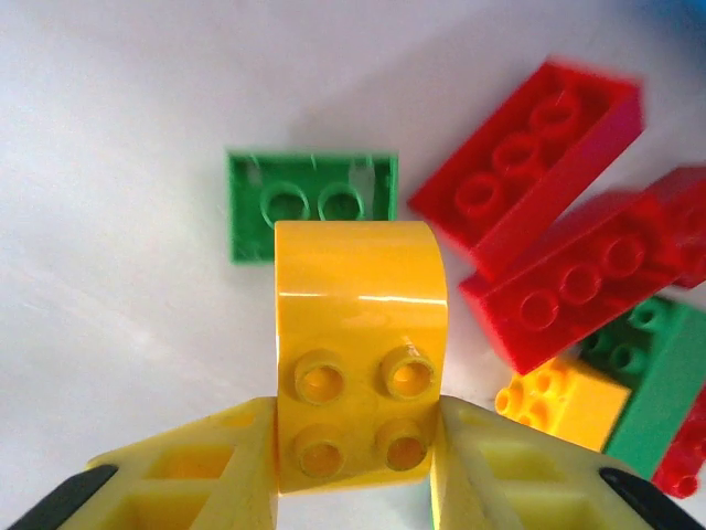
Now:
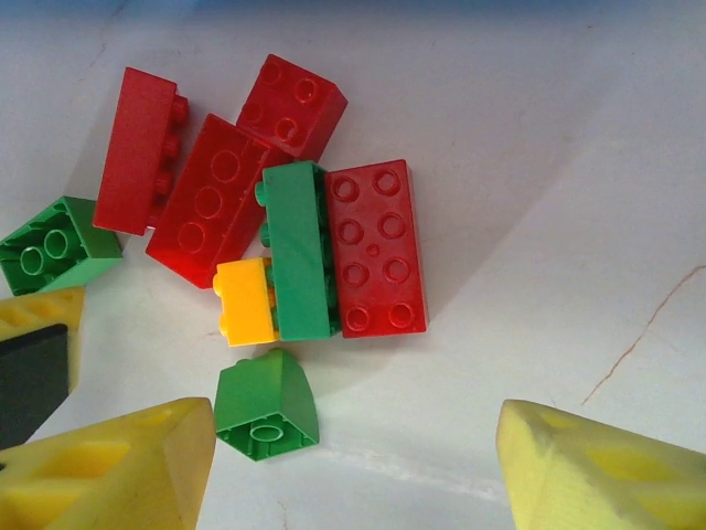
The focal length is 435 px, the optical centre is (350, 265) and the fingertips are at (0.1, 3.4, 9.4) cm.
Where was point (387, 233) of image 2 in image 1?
out of view
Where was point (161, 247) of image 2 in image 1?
[497, 304]
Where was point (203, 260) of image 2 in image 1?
[537, 342]
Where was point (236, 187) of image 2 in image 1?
[620, 286]
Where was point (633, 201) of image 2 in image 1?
out of view
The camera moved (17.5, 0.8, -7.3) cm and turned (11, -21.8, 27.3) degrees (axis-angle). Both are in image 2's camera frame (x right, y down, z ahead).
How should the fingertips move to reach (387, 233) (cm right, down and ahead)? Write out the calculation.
Same point in image 1: out of view, so can't triangulate
Depth by eye ≈ 15.8 cm
Right of the camera = (x - centre x) * depth / focal length = (387 - 350) * 15.8 / 435 = 1.3 cm
Down from the camera = (y - centre y) * depth / focal length = (233 - 265) * 15.8 / 435 = -1.2 cm
Offset = (right, down, depth) - fingertips = (1.3, -1.2, 15.8) - (0.1, 3.4, 9.4) = (1.2, -4.6, 6.4) cm
Between the fingers? no
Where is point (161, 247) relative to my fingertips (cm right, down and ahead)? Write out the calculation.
Same point in image 1: (497, 304)
Lens distortion: small
Without the rotation = (497, 304) rotated by (-11, 21.8, -27.3) degrees = (746, 269)
Shift in x = 746 - 161 = 585 px
Pixels from centre = 746 - 350 = 396 px
Depth = (focal length * move right - pixels from centre * move ahead) / shift = (435 * 17.5 - 396 * (-7.3)) / 585 = (7612.5 - (-2890.8)) / 585 = 10503.3 / 585 = 18.0 cm
Right of the camera = (x - centre x) * depth / focal length = (161 - 350) * 18.0 / 435 = -7.8 cm
Down from the camera = (y - centre y) * depth / focal length = (247 - 265) * 18.0 / 435 = -0.7 cm
Offset = (right, down, depth) - fingertips = (-7.8, -0.7, 18.0) - (0.1, 3.4, 9.4) = (-7.9, -4.1, 8.6) cm
Between the fingers? no
